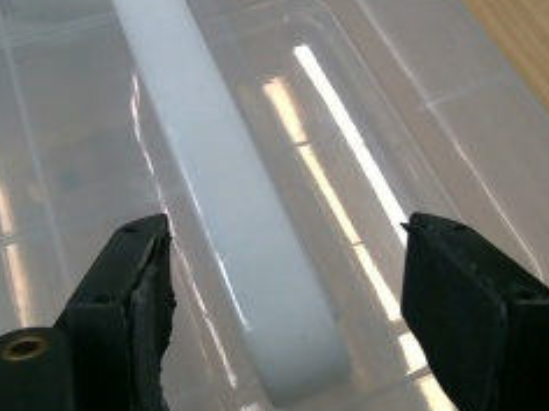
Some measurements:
1. i need the depth for the surface at (526, 126)
Give it in inches.
14.5 inches.
2. I'd like the distance from the camera to the surface at (366, 128). Give it in inches.
14.0 inches.
3. Please compute the straight-line distance between the surface at (508, 402) and the surface at (94, 35). Give it in inches.
14.8 inches.
